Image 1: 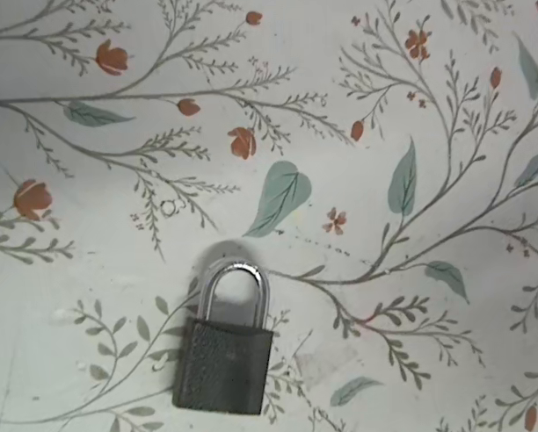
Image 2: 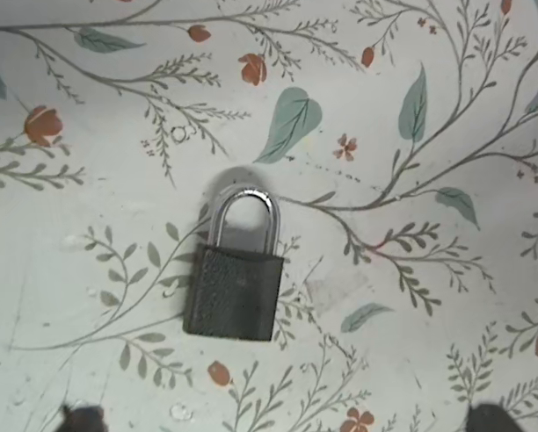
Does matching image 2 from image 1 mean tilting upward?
no

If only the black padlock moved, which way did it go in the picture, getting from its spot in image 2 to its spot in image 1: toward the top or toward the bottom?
toward the bottom

